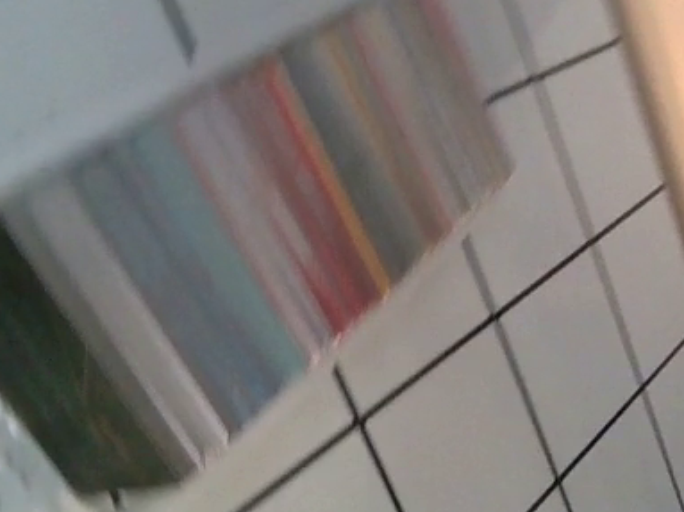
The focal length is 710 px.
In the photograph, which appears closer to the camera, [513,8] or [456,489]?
[456,489]

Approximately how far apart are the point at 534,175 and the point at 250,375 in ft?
0.790

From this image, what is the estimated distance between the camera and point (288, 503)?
10.61 inches

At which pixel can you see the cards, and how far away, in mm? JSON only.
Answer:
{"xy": [279, 223], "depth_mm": 218}

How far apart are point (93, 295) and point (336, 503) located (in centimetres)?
15.0

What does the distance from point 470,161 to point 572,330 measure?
0.163 meters

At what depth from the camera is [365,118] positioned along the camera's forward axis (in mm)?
245

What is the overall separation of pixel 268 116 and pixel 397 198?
5.5 cm

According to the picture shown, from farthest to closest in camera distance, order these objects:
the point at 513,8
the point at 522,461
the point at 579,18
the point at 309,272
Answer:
1. the point at 579,18
2. the point at 513,8
3. the point at 522,461
4. the point at 309,272

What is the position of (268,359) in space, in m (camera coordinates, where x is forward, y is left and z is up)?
(0.208, 0.022, -0.031)

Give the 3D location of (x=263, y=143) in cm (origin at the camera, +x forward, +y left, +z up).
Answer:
(21.9, 2.4, 3.4)

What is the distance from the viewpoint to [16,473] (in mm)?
212

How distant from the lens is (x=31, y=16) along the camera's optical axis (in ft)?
0.786

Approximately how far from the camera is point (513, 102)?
38.5cm

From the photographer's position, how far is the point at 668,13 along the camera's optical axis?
1.534 feet

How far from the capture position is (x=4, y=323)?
0.627 feet

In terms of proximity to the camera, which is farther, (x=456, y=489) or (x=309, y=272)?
(x=456, y=489)

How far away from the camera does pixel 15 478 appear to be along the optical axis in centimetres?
21.2
